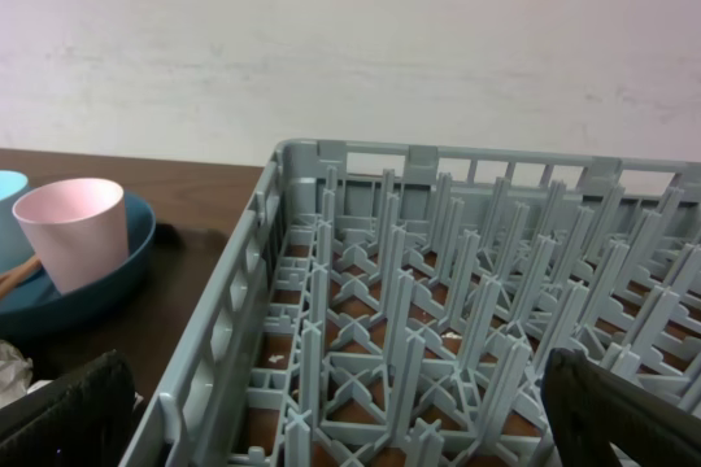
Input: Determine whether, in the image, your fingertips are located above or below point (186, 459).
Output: Above.
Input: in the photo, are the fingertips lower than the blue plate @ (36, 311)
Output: Yes.
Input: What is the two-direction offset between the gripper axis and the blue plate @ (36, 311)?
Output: Left by 7.8 in / down by 3.8 in.
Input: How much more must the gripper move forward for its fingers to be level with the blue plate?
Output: 6.3 in.
